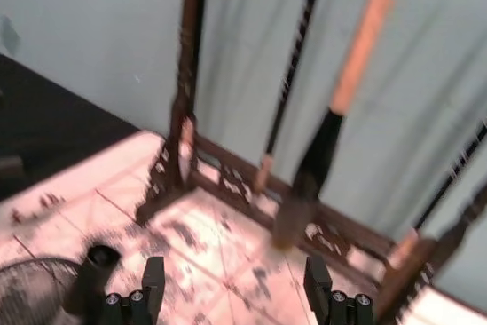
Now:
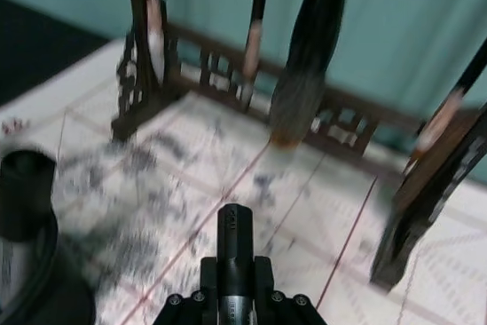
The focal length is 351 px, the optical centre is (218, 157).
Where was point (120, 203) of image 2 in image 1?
[137, 281]
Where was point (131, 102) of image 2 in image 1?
[157, 192]
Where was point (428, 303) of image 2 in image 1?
out of view
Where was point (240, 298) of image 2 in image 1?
out of view
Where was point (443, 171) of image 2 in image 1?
[408, 285]
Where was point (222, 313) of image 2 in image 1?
out of view
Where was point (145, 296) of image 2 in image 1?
out of view
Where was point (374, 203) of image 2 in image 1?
hidden
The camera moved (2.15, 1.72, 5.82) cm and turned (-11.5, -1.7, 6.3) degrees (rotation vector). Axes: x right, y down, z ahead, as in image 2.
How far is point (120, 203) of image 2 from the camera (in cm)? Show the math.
Same point in image 1: (137, 281)
Lens distortion: small
Corrected for the turn = (137, 281) rotated by (11.5, 1.7, -6.3) degrees = (161, 213)
Parallax in x = 161 − 120 = 41 px
Pixels from centre = 161 − 218 = -57 px
Depth = (focal length × move right − pixels from centre × move ahead) / parallax = (351 × 2.15 − (-57) × 5.82) / 41 = (754.65 − (-331.74)) / 41 = 1086.39 / 41 = 26.5 cm
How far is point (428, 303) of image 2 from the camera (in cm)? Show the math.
Same point in image 1: out of view, so can't triangulate
Estimated depth ≈ 21.6 cm
